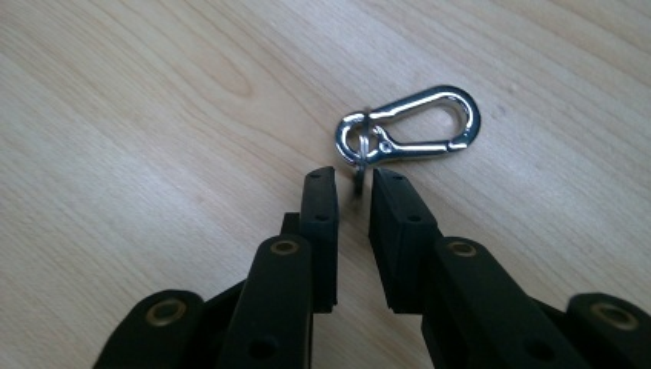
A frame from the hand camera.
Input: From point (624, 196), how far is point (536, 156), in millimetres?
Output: About 31 millimetres
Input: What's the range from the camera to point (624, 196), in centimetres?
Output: About 11.1 centimetres
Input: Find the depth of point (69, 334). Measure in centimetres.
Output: About 11.5 centimetres
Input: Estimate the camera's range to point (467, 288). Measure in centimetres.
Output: About 5.8 centimetres
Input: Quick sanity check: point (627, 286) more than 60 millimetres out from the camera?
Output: Yes
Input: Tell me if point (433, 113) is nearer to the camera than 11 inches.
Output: Yes
